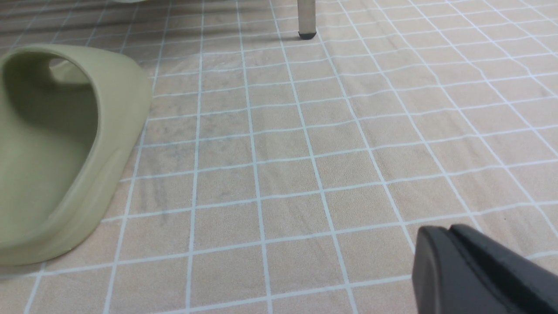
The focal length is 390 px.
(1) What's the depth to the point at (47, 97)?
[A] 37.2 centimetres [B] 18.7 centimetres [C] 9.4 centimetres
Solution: [A]
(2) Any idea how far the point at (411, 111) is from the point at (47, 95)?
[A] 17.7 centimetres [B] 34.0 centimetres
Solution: [B]
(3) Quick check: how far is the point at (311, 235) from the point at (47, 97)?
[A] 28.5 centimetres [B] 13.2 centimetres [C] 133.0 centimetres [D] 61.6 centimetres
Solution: [A]
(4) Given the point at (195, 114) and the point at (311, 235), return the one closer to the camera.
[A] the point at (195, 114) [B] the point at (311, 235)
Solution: [B]
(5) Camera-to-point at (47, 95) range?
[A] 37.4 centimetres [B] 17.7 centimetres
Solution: [A]
